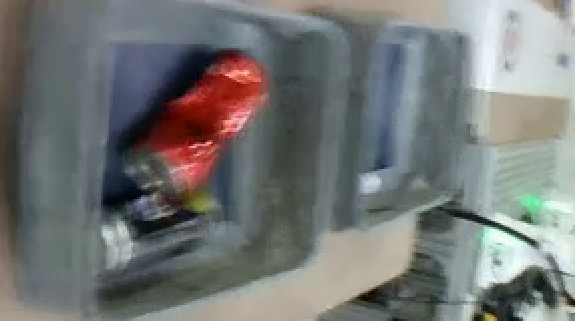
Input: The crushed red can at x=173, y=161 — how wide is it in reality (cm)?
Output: 5.1
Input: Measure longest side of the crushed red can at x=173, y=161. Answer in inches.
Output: 5.3
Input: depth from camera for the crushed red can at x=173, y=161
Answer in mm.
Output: 514
